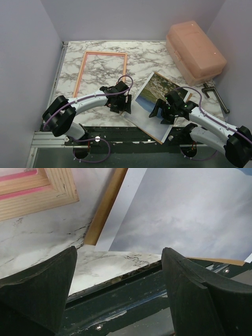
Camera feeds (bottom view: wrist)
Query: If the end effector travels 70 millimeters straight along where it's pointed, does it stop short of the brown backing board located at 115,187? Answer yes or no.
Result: No
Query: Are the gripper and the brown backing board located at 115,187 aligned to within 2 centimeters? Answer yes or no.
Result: No
